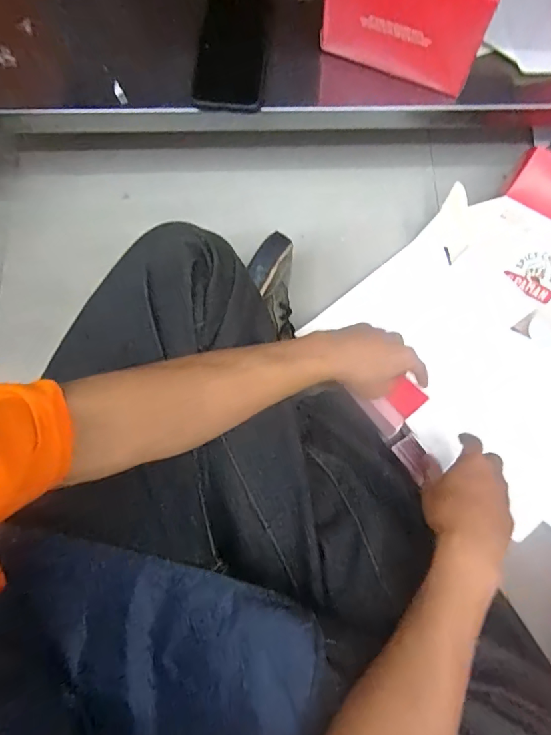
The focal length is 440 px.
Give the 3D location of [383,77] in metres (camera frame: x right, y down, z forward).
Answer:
(0.132, -0.347, 0.507)

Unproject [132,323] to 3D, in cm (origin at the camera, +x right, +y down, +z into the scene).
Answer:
(-12.4, -4.1, 40.3)

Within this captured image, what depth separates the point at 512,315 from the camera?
0.534 metres

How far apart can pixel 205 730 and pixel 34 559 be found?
17.1cm

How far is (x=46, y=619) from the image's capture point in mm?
336

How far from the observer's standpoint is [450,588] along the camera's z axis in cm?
31.7

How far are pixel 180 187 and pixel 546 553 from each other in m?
0.666

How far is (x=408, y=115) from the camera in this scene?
50.6 centimetres

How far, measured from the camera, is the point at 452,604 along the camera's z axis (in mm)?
311

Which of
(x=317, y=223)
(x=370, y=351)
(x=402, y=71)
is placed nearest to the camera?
(x=370, y=351)

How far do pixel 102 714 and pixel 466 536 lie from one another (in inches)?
11.28

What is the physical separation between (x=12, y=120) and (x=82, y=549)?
1.580 feet

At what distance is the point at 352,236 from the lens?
1.946 feet

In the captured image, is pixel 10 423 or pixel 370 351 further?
pixel 370 351

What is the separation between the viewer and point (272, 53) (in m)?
0.609

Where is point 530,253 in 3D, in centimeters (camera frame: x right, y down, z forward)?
(31.2, -14.0, 50.7)

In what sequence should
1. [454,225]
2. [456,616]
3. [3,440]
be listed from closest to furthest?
[3,440]
[456,616]
[454,225]

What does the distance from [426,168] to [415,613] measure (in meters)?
0.560

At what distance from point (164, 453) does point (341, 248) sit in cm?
38.2

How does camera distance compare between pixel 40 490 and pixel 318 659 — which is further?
pixel 318 659

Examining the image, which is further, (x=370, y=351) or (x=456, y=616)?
(x=370, y=351)

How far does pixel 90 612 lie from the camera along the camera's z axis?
34.1 cm

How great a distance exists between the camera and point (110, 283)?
15.61 inches
